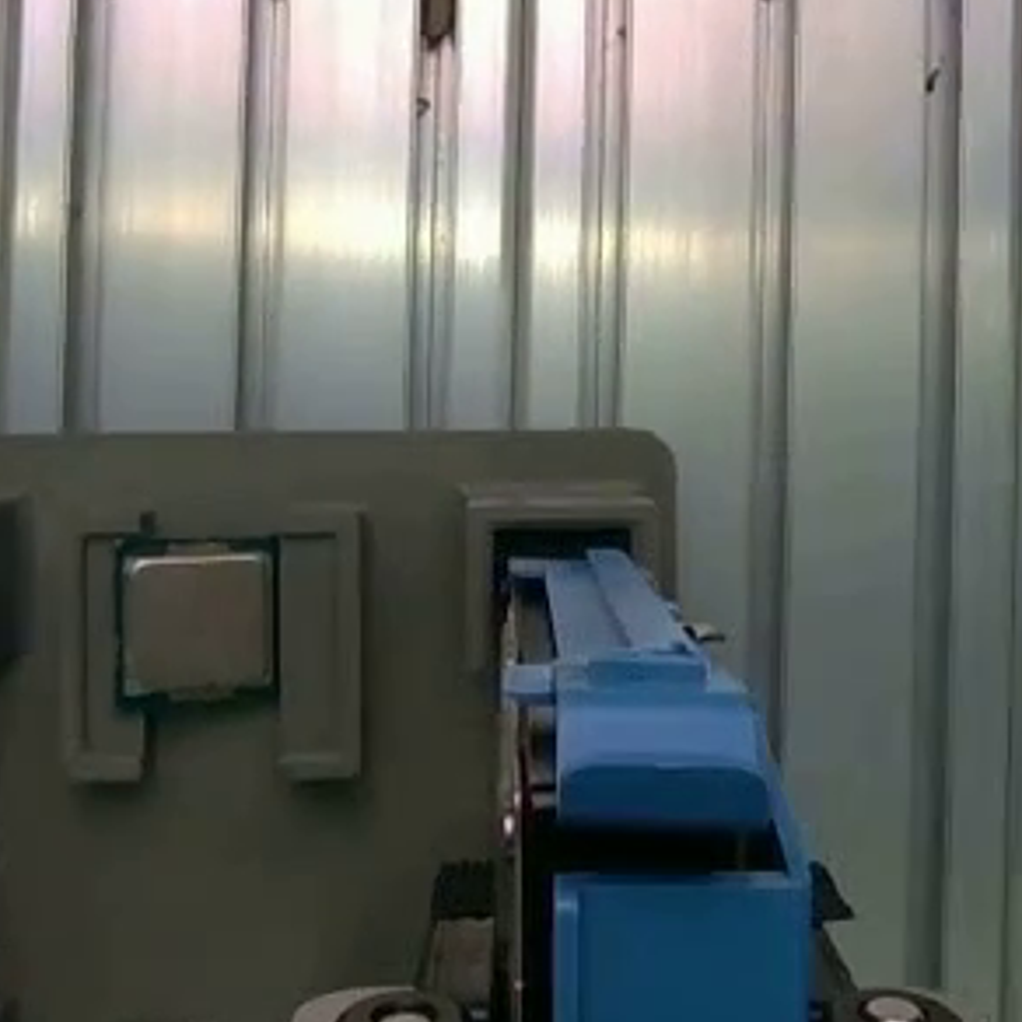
Q: How far away from the viewer does the grey holder plate sit? (in mm) Return JSON.
A: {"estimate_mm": 311}
Q: distance from camera to the small square chip? (in mm) Return JSON.
A: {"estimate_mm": 302}
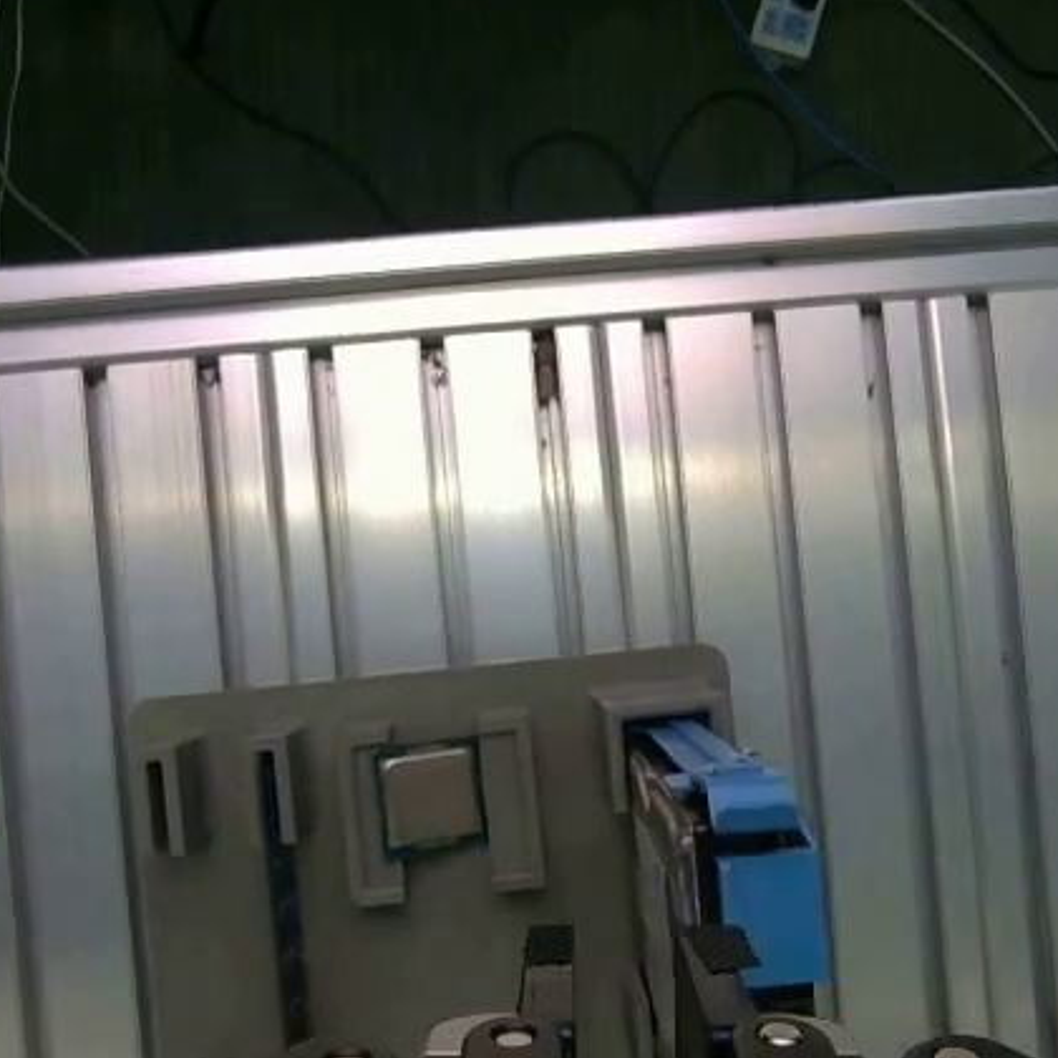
Q: How far away from the viewer does the small square chip sit? (in mm) Return JSON.
A: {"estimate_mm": 336}
Q: distance from camera to the disk? (in mm) Return JSON.
A: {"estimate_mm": 198}
